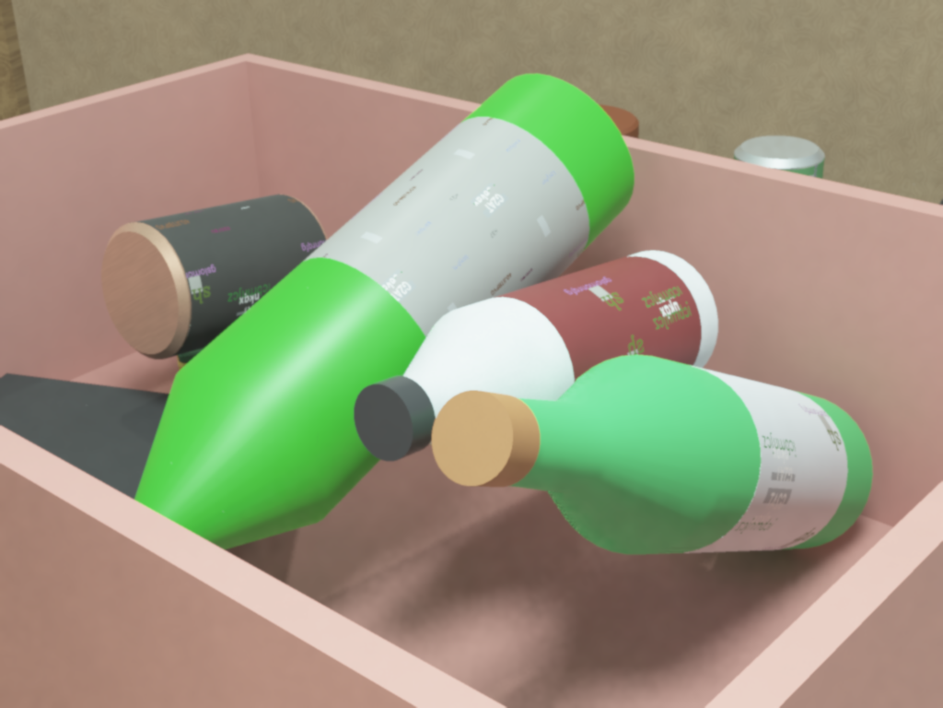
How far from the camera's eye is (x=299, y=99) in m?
0.885

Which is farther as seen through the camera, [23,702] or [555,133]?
[555,133]

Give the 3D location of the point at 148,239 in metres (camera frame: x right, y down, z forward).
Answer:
(-0.166, -0.059, 0.715)

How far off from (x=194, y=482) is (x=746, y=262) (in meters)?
0.305

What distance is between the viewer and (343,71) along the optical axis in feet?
4.103

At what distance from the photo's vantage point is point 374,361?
1.906 feet

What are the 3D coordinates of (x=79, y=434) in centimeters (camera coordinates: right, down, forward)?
(-21.1, 4.3, 74.6)

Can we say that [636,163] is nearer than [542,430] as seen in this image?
No

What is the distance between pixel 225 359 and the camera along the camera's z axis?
570mm

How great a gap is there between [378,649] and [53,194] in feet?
1.786

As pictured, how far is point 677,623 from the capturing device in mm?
633

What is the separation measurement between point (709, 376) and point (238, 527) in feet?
0.651

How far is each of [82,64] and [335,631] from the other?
1081mm

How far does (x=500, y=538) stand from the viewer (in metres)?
0.699

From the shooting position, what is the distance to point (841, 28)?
110.2cm

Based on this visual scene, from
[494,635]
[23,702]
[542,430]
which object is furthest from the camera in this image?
[494,635]

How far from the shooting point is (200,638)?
40.2 cm
